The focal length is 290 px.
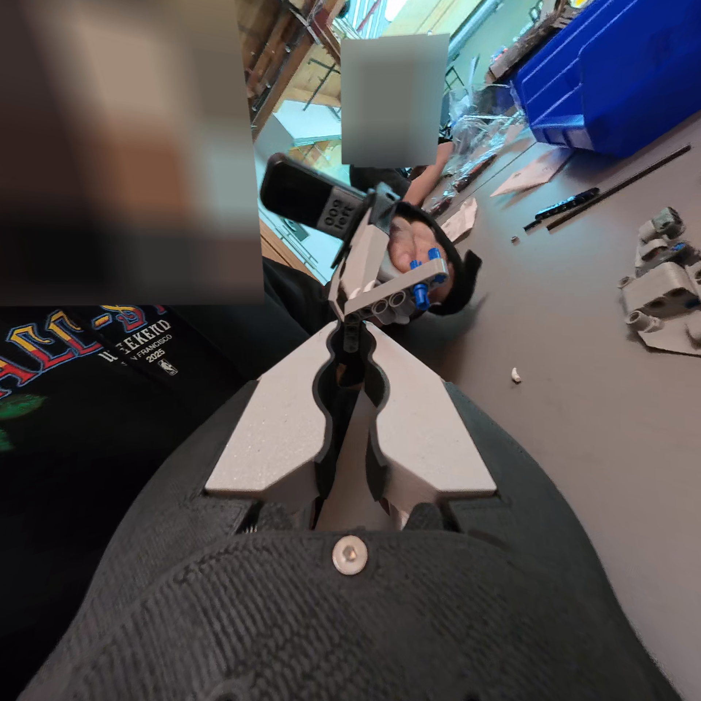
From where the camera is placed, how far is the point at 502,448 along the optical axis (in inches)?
2.87

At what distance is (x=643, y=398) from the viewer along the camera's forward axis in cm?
12.4

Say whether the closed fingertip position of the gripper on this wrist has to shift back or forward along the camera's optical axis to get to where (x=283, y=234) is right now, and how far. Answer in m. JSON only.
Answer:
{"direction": "forward", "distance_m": 4.279}

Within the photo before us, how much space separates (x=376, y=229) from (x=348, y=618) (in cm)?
17.6

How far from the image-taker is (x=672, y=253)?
0.142 meters

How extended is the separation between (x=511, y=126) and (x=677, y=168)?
62.3 cm

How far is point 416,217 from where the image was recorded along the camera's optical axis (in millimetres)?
239

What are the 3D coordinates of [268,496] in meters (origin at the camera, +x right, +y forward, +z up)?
(-0.018, 0.063, -0.031)

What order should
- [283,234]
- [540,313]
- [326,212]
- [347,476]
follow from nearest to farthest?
1. [540,313]
2. [347,476]
3. [326,212]
4. [283,234]

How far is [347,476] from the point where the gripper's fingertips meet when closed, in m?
0.137

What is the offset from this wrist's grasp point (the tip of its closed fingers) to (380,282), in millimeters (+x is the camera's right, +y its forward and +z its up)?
(19, 28, 27)

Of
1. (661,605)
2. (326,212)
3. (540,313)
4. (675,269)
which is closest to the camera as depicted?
(661,605)

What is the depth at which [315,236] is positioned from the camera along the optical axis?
481.7 cm

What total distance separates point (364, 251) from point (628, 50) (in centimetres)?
27.9

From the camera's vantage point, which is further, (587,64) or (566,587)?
(587,64)

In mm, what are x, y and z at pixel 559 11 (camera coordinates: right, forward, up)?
(582, 818, 942)

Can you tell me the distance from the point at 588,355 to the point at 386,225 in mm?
136

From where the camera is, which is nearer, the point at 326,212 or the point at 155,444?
the point at 155,444

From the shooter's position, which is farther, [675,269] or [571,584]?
[675,269]

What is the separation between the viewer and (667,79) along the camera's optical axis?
236mm

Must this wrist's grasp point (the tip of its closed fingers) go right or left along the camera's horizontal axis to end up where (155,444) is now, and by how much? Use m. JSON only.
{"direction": "left", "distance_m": 0.148}

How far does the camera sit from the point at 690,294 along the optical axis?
0.425ft

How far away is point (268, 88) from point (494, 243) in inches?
227.84

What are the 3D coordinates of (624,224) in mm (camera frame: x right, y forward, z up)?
(197, 211, 90)

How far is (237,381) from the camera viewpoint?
29.2 centimetres

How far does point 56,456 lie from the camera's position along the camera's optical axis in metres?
0.190

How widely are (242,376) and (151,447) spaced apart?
0.320ft
